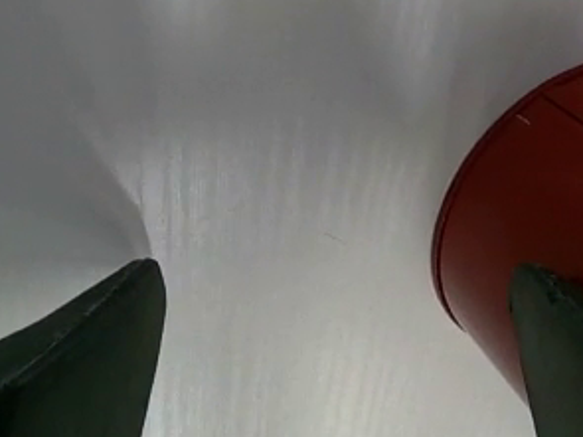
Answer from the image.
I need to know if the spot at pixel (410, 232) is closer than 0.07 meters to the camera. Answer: No
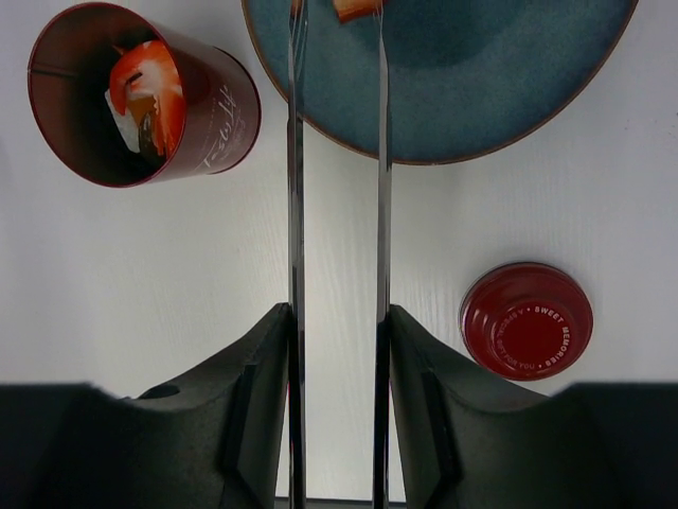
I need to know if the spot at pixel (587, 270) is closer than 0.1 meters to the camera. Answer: No
